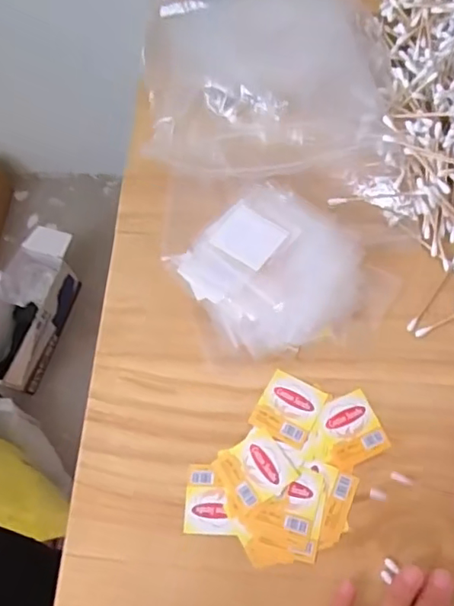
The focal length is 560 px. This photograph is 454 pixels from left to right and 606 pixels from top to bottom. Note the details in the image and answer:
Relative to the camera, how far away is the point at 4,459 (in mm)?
712

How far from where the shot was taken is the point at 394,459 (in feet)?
1.167

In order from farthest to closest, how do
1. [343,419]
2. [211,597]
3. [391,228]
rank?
[391,228], [343,419], [211,597]

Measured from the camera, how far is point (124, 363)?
0.392 meters

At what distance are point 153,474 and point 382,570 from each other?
15.5cm

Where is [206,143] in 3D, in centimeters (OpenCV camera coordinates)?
(-1.5, -12.2, 43.2)

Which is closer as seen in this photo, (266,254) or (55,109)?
(266,254)

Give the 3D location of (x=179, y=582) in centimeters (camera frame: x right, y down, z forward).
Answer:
(-2.9, 17.2, 33.7)

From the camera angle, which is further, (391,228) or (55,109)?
(55,109)

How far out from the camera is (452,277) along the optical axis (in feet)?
1.309

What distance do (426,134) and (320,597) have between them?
0.321 meters

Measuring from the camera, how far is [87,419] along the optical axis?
14.96 inches

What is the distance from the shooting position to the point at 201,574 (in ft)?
1.109

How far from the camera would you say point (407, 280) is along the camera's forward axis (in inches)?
15.73

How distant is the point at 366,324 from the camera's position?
390 mm

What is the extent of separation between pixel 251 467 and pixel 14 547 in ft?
0.808

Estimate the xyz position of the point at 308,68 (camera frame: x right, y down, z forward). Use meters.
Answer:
(0.065, -0.188, 0.452)

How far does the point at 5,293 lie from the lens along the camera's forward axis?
915 millimetres

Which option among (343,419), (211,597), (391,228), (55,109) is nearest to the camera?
(211,597)

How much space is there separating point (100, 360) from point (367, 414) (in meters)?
0.188

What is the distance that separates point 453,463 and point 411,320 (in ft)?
0.325

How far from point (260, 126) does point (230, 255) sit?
0.114 meters

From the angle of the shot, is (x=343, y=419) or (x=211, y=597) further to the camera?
(x=343, y=419)
